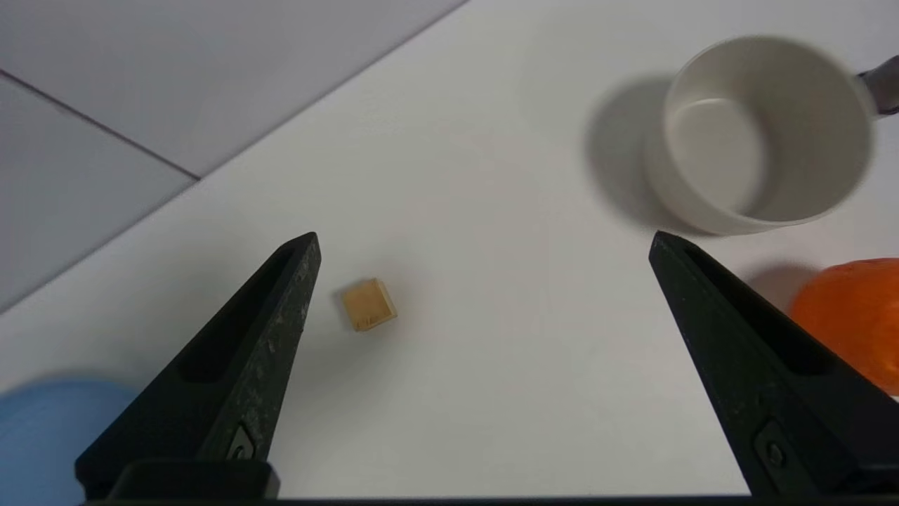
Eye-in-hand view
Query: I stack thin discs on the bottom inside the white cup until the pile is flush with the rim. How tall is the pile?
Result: About 5.8 centimeters
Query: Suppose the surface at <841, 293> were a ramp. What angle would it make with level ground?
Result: About 75°
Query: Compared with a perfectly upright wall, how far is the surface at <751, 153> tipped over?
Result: About 87°
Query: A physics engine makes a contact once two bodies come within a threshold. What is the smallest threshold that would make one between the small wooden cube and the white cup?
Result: About 17.9 centimeters
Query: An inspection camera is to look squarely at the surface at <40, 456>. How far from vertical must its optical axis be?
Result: About 5°
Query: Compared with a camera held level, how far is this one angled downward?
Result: About 78°
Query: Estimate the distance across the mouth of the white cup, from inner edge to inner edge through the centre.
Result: About 10.3 centimeters
